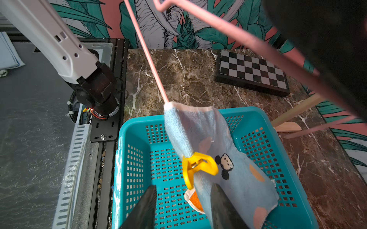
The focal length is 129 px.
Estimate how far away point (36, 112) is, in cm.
36.4
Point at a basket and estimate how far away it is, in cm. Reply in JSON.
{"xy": [130, 126], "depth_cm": 27.3}
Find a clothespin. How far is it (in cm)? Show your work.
Pixel: (198, 164)
Endpoints: (183, 175), (212, 157)
Size in pixels = sqrt((212 - 183)^2 + (175 - 157)^2) = 34 px
True size: about 3.0 cm
Distance = focal length * true size / size in pixels = 129 * 3.0 / 34 = 11.4 cm
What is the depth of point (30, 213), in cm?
27.3
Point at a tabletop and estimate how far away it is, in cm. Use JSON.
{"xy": [189, 79], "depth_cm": 48.1}
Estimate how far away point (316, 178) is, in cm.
37.0
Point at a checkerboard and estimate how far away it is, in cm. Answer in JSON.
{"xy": [252, 69], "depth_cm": 49.9}
